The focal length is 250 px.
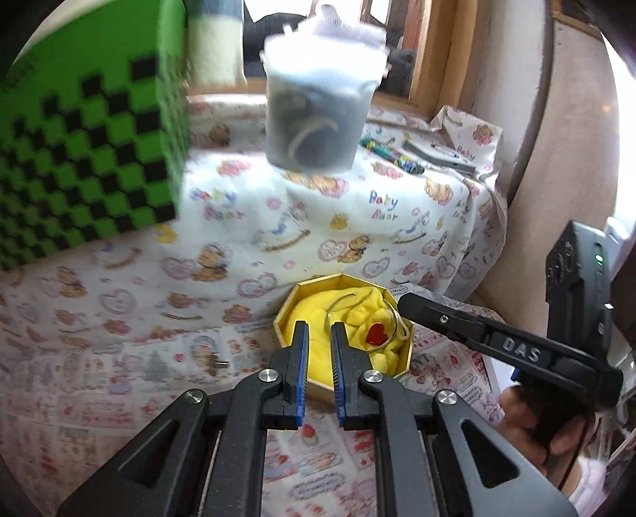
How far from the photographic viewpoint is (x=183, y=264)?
16.2 cm

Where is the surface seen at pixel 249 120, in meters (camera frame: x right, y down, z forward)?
(-0.066, -0.142, 0.203)

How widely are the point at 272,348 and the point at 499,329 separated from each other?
0.615 feet

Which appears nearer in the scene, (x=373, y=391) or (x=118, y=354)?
(x=373, y=391)

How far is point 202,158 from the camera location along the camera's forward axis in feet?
0.576

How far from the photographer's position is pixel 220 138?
0.203 m

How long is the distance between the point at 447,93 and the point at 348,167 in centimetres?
27.6

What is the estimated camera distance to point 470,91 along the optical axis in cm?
24.9

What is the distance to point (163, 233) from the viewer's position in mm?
138

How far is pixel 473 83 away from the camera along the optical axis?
238mm

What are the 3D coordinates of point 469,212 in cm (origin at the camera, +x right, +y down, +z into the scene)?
(18.1, -6.4, 24.3)

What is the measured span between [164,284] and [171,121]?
125mm

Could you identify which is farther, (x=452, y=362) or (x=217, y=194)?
(x=452, y=362)

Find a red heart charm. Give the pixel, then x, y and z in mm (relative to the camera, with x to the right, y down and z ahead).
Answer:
(377, 333), at (55, 62, 213)

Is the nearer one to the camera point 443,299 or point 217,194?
point 217,194

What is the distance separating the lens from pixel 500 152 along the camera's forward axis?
0.813ft

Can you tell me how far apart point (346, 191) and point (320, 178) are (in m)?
0.021

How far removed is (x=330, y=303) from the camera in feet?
0.778
